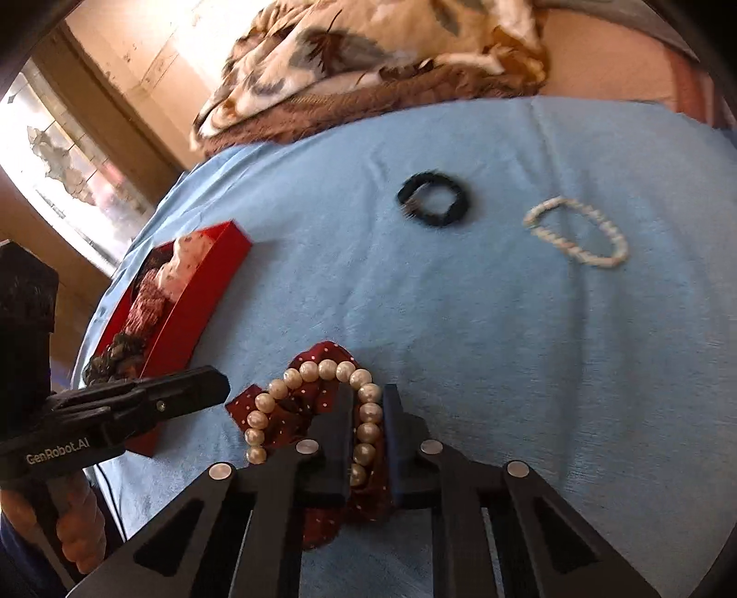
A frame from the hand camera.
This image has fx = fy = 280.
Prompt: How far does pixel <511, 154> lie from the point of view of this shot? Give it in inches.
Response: 7.3 inches

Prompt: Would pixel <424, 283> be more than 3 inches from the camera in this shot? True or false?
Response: true

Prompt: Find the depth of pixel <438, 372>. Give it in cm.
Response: 12.9 centimetres

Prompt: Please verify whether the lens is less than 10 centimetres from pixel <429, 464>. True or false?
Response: true

